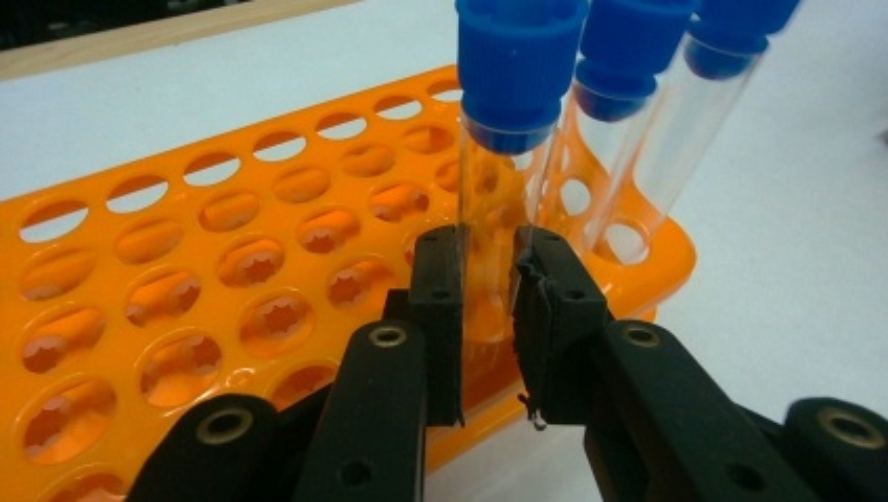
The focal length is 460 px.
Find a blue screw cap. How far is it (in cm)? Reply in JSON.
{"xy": [520, 34], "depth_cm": 4.8}
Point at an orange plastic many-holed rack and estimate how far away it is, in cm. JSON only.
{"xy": [202, 264], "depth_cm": 12.2}
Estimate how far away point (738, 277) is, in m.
0.179
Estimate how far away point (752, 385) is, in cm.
15.0
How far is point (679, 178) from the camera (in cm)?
10.7
